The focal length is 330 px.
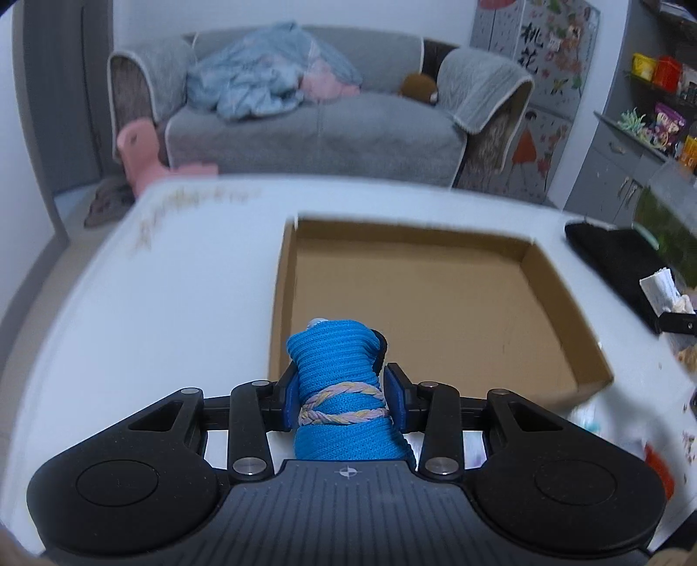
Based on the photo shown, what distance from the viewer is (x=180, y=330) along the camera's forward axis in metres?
0.308

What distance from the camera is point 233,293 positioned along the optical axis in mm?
352

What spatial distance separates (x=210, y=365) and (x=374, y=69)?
1.631 m

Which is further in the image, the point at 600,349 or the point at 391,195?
the point at 391,195

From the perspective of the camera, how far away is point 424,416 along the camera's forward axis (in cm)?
10.1

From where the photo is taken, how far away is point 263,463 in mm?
63

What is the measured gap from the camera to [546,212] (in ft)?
1.938

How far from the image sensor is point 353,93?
131.5cm

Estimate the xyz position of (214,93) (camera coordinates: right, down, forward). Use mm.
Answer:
(-522, -783, 1018)

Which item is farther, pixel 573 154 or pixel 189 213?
pixel 573 154

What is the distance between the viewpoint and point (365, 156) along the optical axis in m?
1.148

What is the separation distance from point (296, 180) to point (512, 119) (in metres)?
1.071

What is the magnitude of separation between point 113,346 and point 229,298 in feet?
0.479

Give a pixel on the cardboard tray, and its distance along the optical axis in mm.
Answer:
[561, 279], 348 mm

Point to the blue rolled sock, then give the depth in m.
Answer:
(337, 370), 0.130 m

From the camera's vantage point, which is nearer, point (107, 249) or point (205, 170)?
point (107, 249)

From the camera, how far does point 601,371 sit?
10.43 inches

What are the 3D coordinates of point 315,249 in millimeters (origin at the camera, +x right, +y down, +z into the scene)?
(-41, -56, 404)

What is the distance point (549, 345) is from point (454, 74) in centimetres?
132.5
